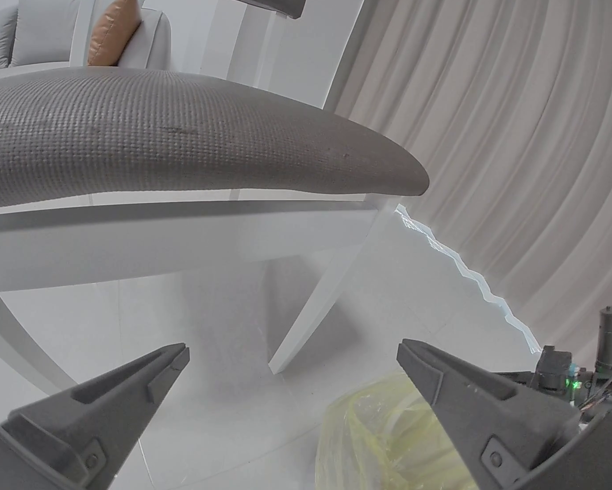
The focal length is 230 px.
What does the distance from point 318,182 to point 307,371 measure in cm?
46.5

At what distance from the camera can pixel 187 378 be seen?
358mm

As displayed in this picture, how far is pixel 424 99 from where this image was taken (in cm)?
120.8

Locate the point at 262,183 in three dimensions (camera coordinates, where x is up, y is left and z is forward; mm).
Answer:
(26, 18, 94)

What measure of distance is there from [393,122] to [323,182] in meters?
1.58

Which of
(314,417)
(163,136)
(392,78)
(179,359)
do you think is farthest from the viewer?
(392,78)

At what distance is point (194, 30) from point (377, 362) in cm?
134.1

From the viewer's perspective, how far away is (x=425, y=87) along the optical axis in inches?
46.07

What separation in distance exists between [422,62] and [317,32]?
837 millimetres

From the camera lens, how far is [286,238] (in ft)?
0.55

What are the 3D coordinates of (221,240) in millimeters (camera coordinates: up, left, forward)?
(3, 51, 134)

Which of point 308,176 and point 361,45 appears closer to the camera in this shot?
point 308,176

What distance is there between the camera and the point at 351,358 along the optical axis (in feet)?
1.72

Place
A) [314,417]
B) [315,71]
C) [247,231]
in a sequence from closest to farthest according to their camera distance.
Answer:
[247,231] < [314,417] < [315,71]

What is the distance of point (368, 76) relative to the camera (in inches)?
57.22

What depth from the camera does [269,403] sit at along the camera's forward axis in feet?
1.25

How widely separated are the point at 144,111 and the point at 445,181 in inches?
57.91

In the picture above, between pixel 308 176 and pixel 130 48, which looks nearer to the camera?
pixel 308 176

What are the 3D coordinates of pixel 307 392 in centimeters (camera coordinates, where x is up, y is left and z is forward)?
(-30.1, -0.7, 42.5)

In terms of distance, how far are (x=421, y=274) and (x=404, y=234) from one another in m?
0.33

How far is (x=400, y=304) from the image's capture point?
749mm

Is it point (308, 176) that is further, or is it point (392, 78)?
point (392, 78)

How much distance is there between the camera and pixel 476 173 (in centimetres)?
106.5
